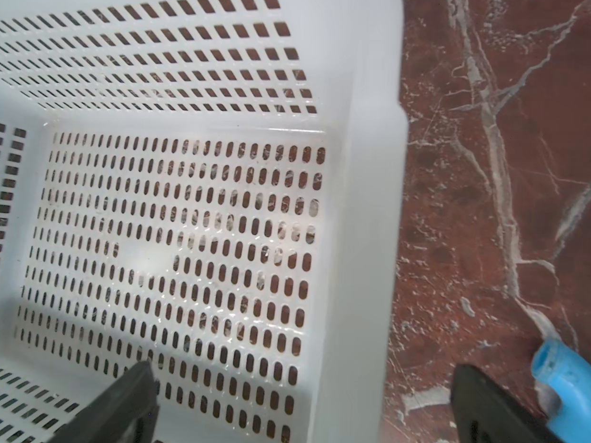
Is distance camera to the spot at pixel (x=579, y=54) smaller than 7.8 centimeters?
[1] No
[2] Yes
=> [1]
For the log: distance between the spot at pixel (x=43, y=132) and the spot at pixel (x=579, y=54)?
[1] 24 centimeters
[2] 40 centimeters
[3] 15 centimeters
[4] 9 centimeters
=> [2]
So how far away from us is the spot at pixel (x=128, y=350) in this picture?
[1] 24 centimeters
[2] 13 centimeters
=> [1]
